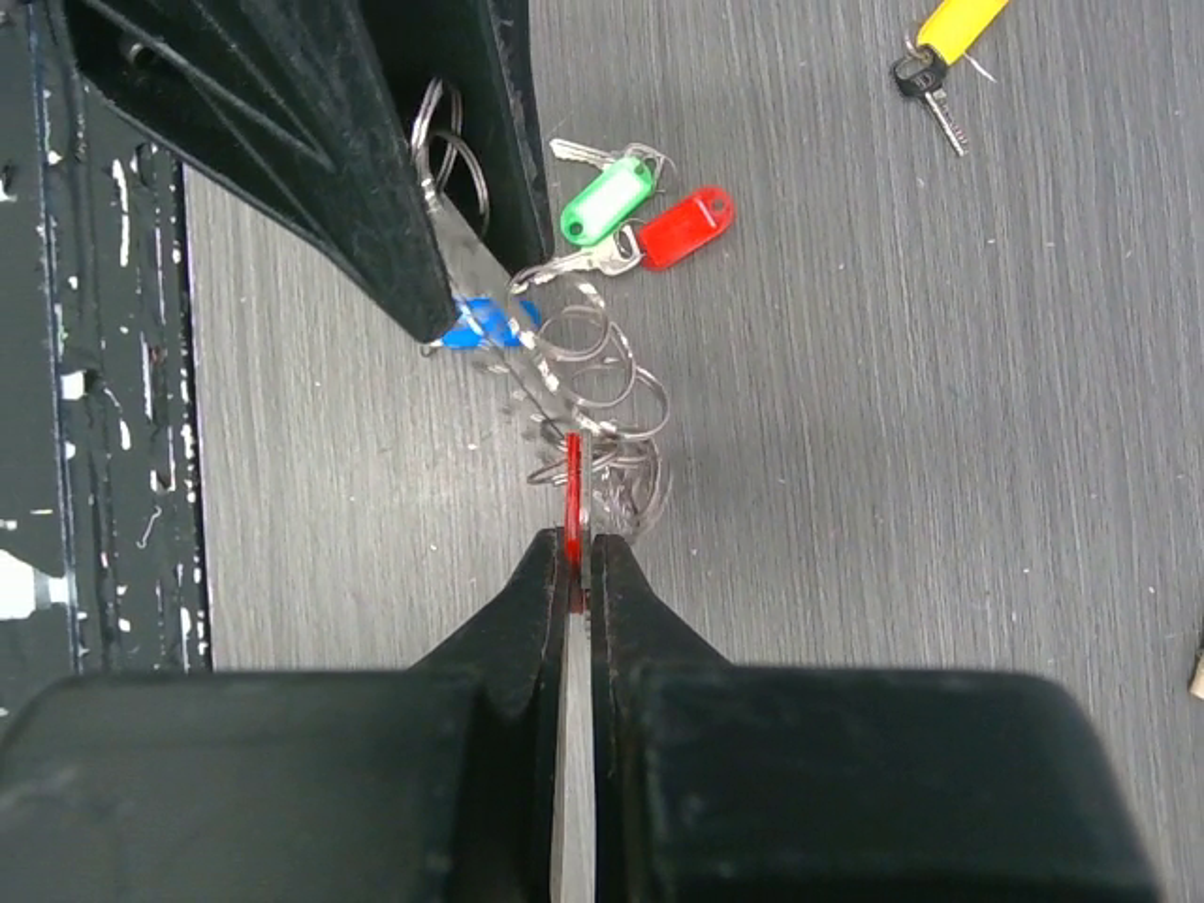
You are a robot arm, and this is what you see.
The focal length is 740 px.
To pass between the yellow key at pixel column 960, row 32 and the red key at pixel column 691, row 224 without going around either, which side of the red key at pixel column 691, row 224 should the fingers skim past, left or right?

Right

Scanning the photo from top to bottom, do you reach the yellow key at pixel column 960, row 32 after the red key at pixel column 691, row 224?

No

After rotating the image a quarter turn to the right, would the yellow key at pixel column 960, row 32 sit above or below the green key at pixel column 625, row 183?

Below

